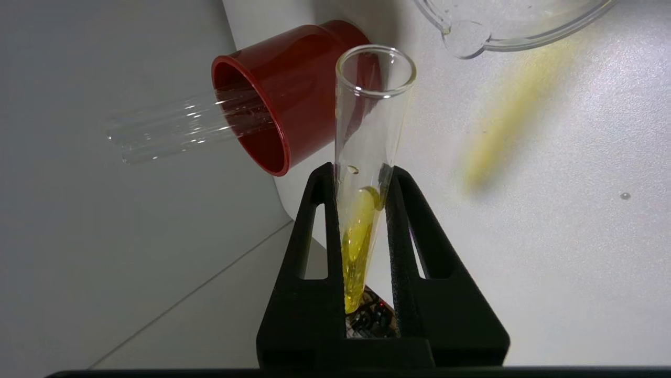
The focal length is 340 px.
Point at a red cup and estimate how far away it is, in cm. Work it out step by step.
Position in the image: (285, 66)
Opposite edges: (278, 35), (327, 143)
Apparent span = sqrt((327 - 278)^2 + (143 - 35)^2) = 119 px
Real span: about 7.3 cm
Distance = focal length * real span / apparent span = 340 * 7.3 / 119 = 20.9 cm
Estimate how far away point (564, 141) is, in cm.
16.5
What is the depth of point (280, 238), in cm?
62.7
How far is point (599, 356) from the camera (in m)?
0.221
